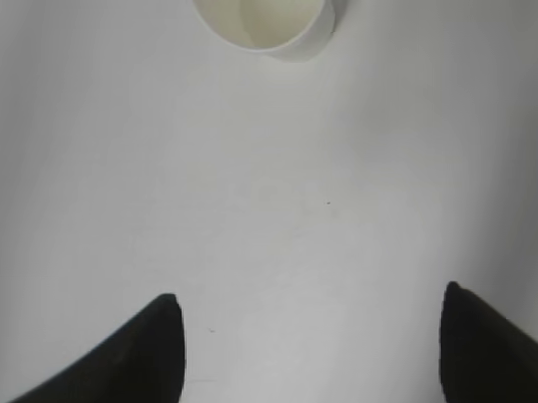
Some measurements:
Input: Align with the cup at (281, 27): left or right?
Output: left
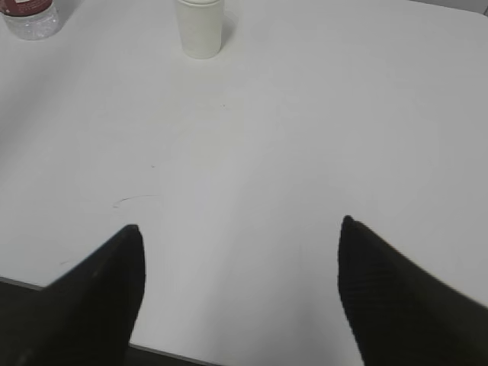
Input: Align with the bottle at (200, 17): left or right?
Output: left
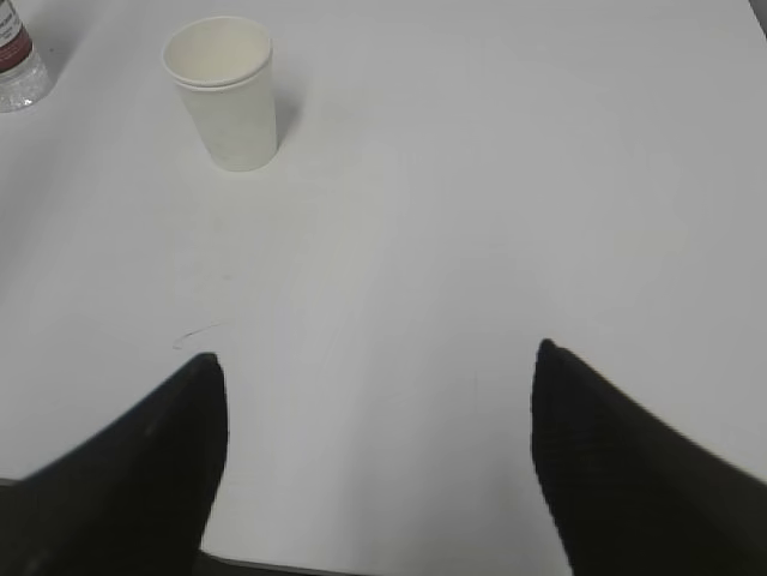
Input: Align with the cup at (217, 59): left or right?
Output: left
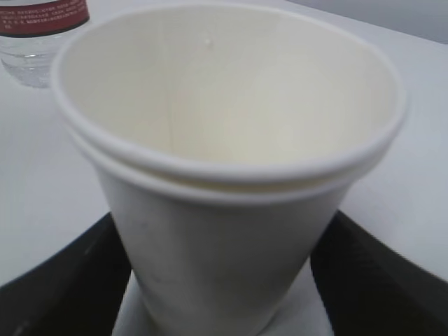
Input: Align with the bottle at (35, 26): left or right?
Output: left
